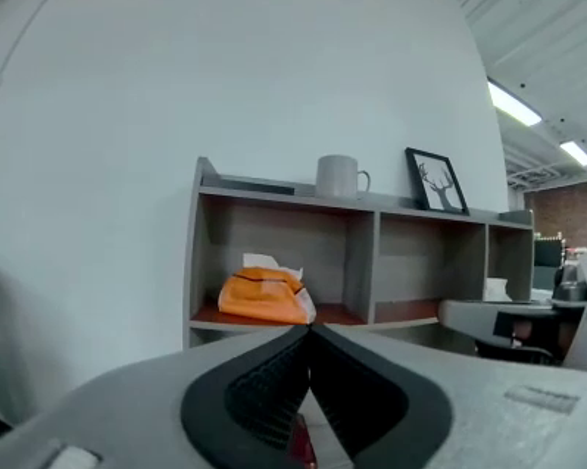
Which one is more distant from the lens: the surface at (294, 272) or the surface at (236, 18)? -> the surface at (236, 18)
From the viewpoint of this shot, is the surface at (339, 287) under 37 centimeters away? -> no
So how far away from us is the surface at (427, 218) in this picture? -> approximately 40.7 centimeters
I want to know how far the surface at (243, 119) is from the camera. -> approximately 47.7 centimeters
Say how far the surface at (294, 272) is from the surface at (339, 287). -> approximately 15.3 centimeters
What's the camera depth reading for the surface at (137, 77)? -> approximately 44.3 centimeters
how far is it the surface at (243, 119) to the surface at (427, 218) -> approximately 46.6 centimeters
